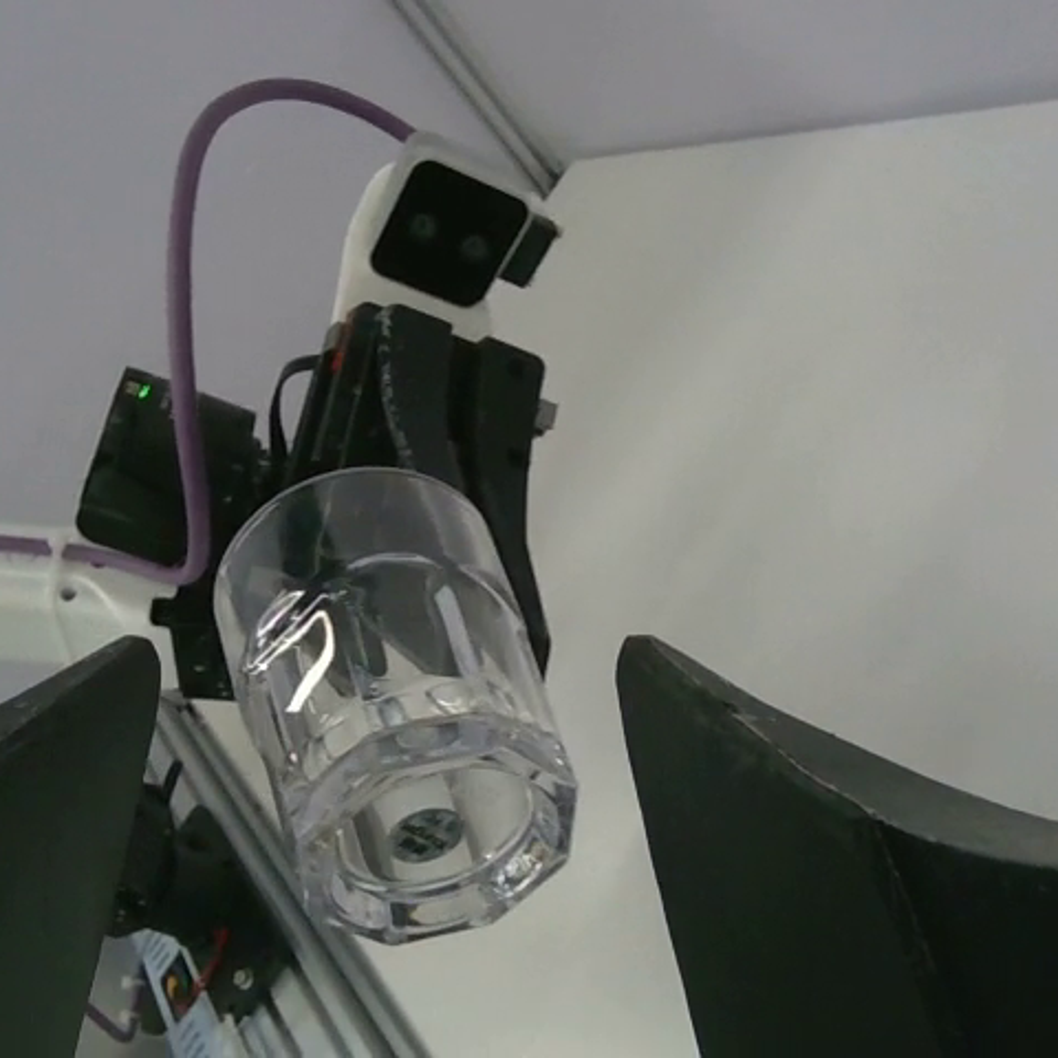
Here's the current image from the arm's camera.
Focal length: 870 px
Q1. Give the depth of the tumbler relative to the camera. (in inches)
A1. 5.6 inches

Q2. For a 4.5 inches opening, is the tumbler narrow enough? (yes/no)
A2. yes

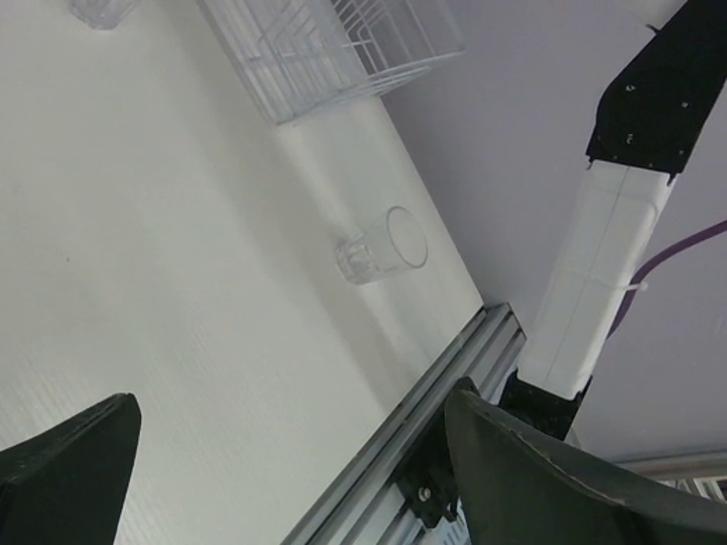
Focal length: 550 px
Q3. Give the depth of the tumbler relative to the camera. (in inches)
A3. 20.3 inches

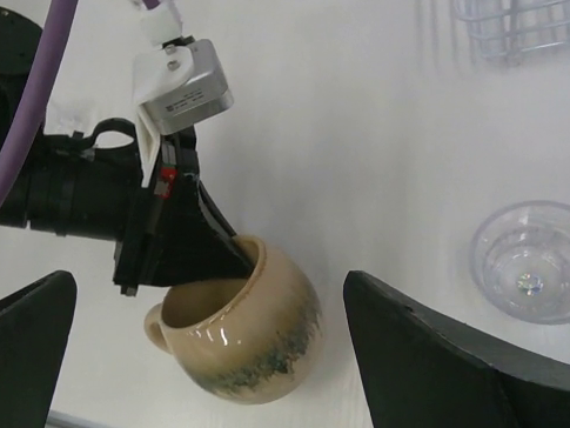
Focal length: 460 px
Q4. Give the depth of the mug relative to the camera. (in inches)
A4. 10.2 inches

